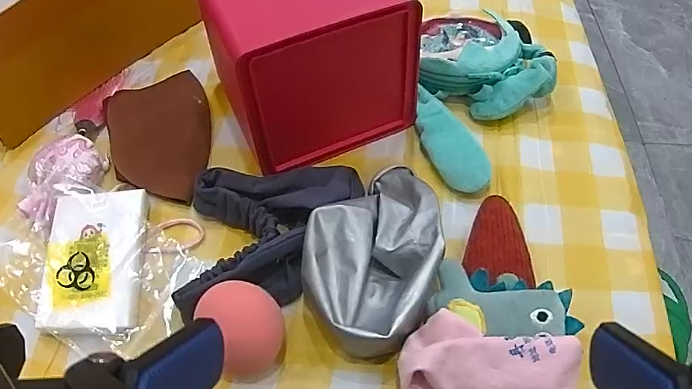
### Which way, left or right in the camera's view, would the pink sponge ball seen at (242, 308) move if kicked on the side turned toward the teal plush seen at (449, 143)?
Left.

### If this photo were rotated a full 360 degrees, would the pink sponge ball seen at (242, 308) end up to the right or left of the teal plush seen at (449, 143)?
Left.

